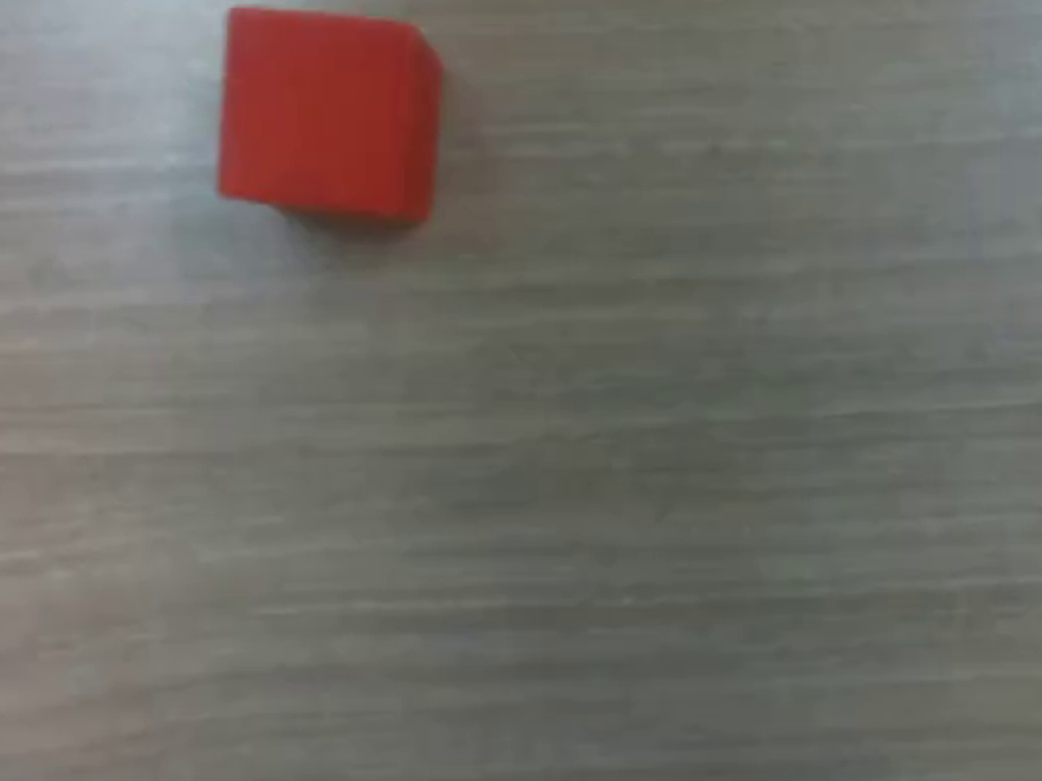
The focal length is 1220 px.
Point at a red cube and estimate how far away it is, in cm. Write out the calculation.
Location: (332, 95)
Edges: (223, 103), (437, 123)
Apparent size = √((437 - 223)² + (123 - 103)²) = 215 px
Physical size ≈ 3.1 cm
Depth = focal length × physical size / apparent size = 1220 × 3.1 / 215 = 17.6 cm
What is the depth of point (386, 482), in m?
0.200
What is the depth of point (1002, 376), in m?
0.198
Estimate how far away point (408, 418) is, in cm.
19.9
